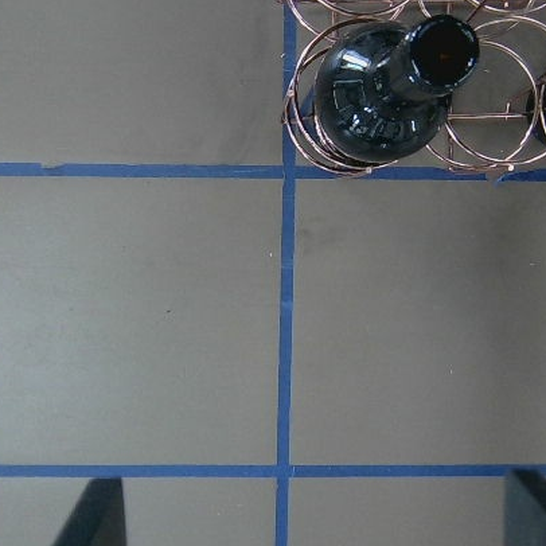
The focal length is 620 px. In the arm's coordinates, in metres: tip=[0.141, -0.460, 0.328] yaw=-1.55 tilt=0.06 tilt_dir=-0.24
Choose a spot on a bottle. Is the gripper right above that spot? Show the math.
Bottle: pixel (387, 78)
Going straight down, the gripper lands at: (274, 317)
Offset right in the picture: about 0.045 m
Offset up in the picture: about 0.131 m
Picture right, in the arm's axes = (cos(yaw), sin(yaw)) = (cos(-1.55), sin(-1.55)) = (0.021, -1.000)
Picture up, in the arm's axes = (-sin(yaw), cos(yaw)) = (1.000, 0.021)
Move = offset right * picture right + offset up * picture up = 0.045 * (0.021, -1.000) + 0.131 * (1.000, 0.021) = (0.132, -0.042) m
New position = tip + move = (0.141, -0.460) + (0.132, -0.042) = (0.273, -0.502) m
Distance to move = sqrt(0.132^2 + (-0.042)^2) = 0.139 m
Lined up (within 0.02 m)? 0.139 >= 0.02, so no
